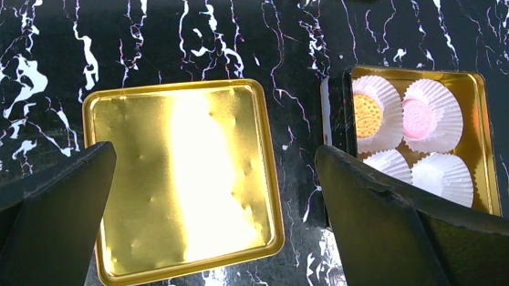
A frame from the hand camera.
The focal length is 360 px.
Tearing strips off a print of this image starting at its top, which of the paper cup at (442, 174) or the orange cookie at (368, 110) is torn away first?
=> The orange cookie
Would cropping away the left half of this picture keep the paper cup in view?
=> Yes
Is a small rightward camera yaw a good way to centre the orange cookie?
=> Yes
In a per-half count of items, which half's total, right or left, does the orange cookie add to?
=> Right
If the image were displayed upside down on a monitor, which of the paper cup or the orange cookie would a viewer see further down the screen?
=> The orange cookie
